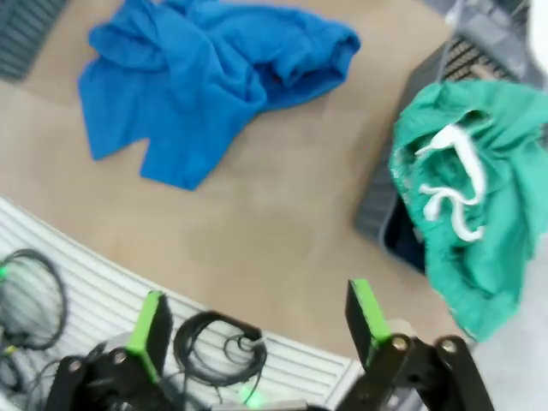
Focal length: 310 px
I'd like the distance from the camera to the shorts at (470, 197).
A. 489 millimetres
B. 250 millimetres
B
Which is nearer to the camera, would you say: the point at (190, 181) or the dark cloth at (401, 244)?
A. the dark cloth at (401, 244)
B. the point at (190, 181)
A
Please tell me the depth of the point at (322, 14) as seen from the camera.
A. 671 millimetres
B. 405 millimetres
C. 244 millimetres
B
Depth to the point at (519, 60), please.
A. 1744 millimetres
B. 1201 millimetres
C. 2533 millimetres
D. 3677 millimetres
B
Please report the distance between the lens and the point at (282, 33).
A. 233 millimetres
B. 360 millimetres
B
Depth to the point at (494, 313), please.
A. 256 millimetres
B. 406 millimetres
A
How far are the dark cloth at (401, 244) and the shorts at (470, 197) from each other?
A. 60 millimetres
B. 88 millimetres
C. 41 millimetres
B
